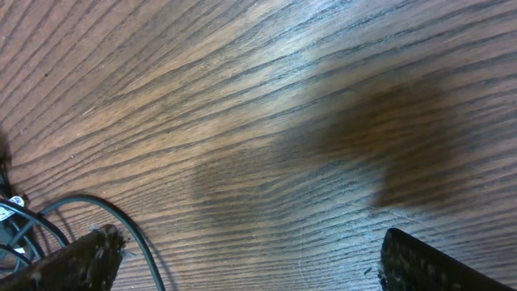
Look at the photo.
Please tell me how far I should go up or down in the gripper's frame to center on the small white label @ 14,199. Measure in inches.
The up/down offset of the small white label @ 14,199 from the tool axis, in the tool frame, is 2.0 inches down.
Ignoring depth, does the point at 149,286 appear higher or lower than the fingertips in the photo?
In the photo, the point at 149,286 appears lower than the fingertips.
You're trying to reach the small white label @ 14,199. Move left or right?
Relative to the gripper, the small white label @ 14,199 is on the left.
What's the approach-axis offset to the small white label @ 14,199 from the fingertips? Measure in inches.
In the gripper's forward direction, the gap from the tips to the small white label @ 14,199 measures 3.6 inches.
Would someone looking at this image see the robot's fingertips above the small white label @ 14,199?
No.
